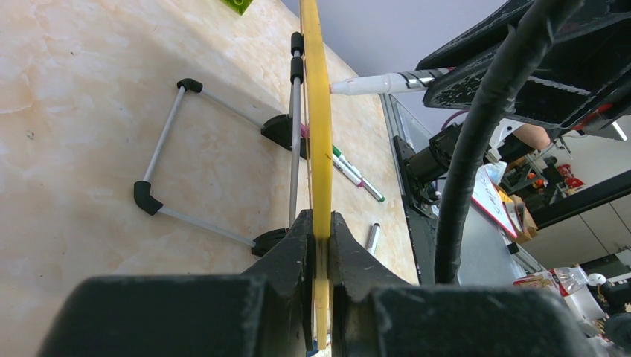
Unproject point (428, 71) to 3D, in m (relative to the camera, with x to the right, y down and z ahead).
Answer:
(0.054, -0.053, 0.160)

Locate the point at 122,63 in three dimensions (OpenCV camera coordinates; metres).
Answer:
(-0.172, -0.100, 0.276)

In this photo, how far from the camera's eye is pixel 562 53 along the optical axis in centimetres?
15.2

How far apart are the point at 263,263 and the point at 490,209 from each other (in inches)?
37.10

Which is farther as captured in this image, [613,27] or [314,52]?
[613,27]

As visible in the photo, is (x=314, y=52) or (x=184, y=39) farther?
(x=184, y=39)

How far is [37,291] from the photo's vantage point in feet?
0.529

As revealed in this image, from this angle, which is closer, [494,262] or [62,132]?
[62,132]

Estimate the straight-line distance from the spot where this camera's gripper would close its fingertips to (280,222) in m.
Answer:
0.170

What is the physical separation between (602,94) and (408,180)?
449mm

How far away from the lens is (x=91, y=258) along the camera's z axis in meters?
0.185

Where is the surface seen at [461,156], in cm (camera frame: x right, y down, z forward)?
(3.9, -0.6, 8.8)

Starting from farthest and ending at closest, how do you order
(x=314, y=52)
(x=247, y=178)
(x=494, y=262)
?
(x=494, y=262) > (x=247, y=178) > (x=314, y=52)

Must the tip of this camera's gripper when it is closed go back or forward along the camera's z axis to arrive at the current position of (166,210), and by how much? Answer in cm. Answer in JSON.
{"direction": "forward", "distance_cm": 8.2}

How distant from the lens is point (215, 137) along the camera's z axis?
0.310 m

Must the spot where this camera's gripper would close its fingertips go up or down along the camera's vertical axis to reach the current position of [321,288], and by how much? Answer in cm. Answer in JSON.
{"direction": "down", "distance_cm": 2.0}

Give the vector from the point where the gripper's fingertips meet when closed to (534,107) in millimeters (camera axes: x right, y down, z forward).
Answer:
(118, -58, 26)

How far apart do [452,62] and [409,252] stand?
1.196ft

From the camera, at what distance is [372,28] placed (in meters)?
0.742

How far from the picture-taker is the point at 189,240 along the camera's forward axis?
0.235 metres

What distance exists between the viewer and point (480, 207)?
0.863 meters

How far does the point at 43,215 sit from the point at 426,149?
0.560 metres

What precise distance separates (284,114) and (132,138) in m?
0.177

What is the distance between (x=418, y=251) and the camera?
0.496m

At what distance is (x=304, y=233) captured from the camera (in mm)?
115

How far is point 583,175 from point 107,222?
128.53 inches

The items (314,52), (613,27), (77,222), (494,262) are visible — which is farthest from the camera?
(494,262)
